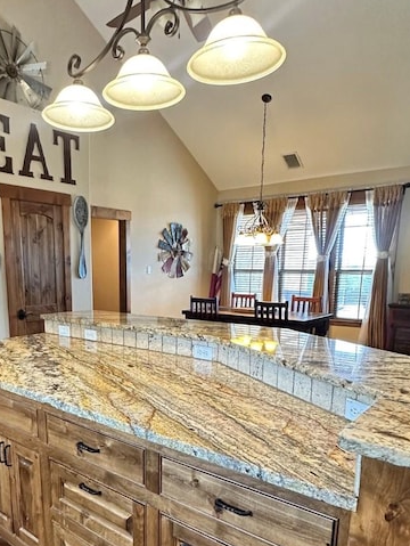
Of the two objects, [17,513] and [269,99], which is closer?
[17,513]

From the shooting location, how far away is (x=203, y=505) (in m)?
1.06

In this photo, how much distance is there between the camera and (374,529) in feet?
2.62

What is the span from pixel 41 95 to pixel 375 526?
480 centimetres

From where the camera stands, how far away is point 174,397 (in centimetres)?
141

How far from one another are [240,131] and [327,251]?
6.89 ft

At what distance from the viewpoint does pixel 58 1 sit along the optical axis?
4.85 metres

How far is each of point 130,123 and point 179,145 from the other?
1116mm

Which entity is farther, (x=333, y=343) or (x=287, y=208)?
(x=287, y=208)

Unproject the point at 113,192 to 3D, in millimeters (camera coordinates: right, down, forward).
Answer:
(-1244, -1015, 5615)

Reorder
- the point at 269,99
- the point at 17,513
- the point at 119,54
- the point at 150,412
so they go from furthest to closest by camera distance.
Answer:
the point at 269,99 > the point at 119,54 > the point at 17,513 > the point at 150,412

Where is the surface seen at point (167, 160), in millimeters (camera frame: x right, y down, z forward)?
(-602, -1602, 6533)

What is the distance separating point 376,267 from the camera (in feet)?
20.0

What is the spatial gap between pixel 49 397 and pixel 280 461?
2.68 ft

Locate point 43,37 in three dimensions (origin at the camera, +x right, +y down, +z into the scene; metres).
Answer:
(-1.74, -2.42, 4.70)

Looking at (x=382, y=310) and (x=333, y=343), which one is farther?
(x=382, y=310)

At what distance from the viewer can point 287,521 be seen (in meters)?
0.93

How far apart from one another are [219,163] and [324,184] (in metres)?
1.62

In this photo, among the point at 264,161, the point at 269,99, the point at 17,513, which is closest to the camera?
the point at 17,513

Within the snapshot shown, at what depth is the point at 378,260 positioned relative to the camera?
6093 millimetres

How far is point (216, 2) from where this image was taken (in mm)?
4837

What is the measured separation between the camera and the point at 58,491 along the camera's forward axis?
1.43m

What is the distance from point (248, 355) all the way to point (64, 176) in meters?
3.47
